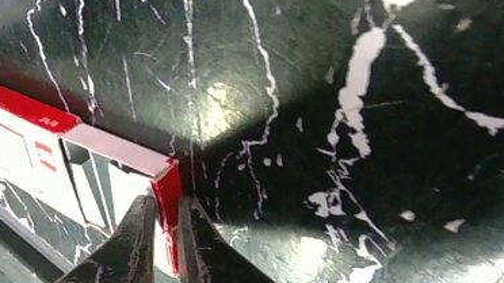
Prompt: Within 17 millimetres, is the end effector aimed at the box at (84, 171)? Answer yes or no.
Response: No

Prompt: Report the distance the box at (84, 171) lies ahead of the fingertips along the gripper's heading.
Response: Approximately 18 millimetres.

